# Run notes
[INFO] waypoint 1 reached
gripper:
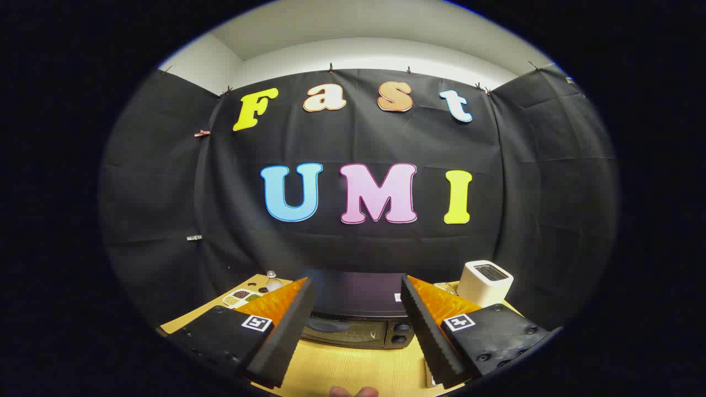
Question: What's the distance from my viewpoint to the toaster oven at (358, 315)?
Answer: 301 mm

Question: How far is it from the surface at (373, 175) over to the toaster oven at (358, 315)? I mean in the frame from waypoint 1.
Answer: 666 mm

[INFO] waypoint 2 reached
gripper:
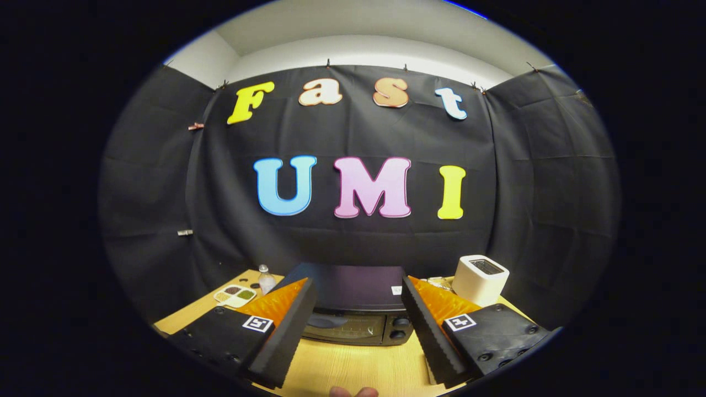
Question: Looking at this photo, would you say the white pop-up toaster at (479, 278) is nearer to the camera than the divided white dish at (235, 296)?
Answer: Yes

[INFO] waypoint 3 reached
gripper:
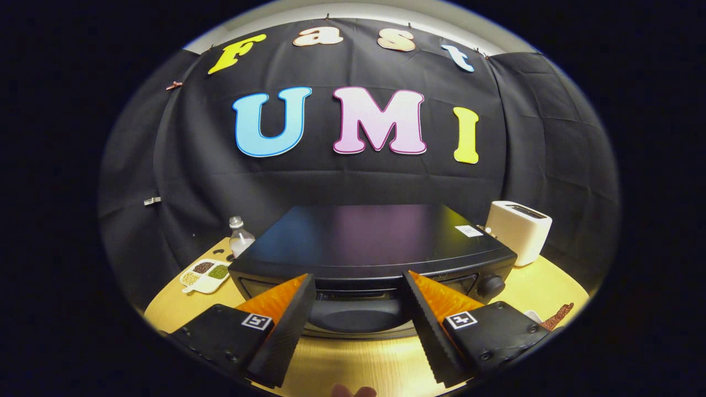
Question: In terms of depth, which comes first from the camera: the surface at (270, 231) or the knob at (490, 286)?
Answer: The knob at (490, 286)

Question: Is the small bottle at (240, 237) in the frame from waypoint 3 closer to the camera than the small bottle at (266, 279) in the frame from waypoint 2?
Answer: Yes

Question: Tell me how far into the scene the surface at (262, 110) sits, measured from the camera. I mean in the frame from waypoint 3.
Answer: 519 mm

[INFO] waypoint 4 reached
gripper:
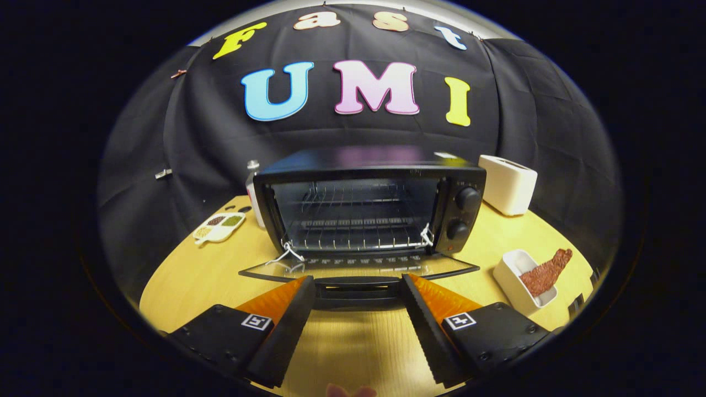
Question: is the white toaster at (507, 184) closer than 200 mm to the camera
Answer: No

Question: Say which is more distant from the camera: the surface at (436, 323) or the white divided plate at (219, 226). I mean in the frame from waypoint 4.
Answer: The white divided plate at (219, 226)

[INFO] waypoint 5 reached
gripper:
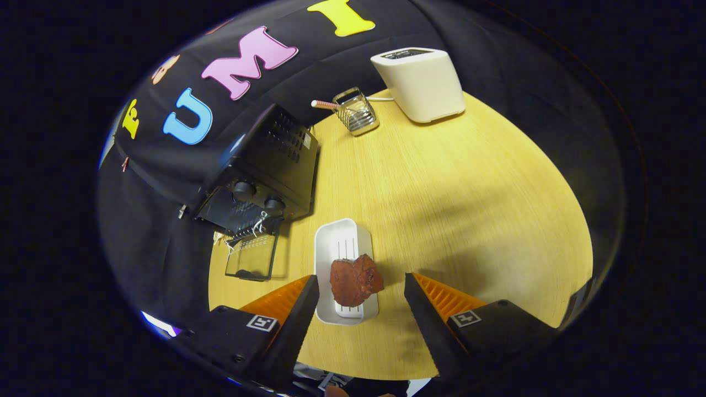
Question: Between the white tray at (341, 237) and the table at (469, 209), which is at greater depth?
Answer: The white tray

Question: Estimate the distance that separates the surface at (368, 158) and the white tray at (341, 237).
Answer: 196 mm

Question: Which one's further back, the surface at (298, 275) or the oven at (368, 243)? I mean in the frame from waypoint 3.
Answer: The oven at (368, 243)

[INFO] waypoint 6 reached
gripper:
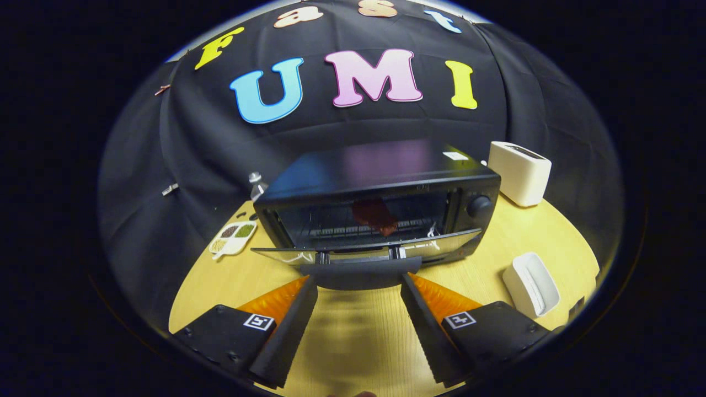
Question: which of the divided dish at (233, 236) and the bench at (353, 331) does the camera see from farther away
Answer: The divided dish

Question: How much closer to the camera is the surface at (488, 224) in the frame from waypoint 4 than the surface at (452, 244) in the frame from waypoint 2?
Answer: 461 mm

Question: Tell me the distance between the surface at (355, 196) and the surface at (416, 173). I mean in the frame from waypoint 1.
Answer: 320 mm

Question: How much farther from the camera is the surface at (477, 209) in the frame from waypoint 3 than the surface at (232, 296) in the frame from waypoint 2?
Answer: 288 mm

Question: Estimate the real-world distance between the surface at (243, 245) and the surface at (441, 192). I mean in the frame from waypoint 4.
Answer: 414 mm

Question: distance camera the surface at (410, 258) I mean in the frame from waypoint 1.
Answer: 827 mm

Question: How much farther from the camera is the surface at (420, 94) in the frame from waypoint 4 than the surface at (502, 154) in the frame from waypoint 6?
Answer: 206 mm

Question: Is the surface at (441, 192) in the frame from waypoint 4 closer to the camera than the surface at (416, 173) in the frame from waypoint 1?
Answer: Yes

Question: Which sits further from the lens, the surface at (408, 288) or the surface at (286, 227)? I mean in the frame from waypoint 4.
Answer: The surface at (286, 227)

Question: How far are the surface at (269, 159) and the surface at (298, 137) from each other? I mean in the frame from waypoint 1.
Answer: 197 mm

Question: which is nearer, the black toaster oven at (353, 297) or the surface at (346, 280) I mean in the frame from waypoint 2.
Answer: The black toaster oven at (353, 297)

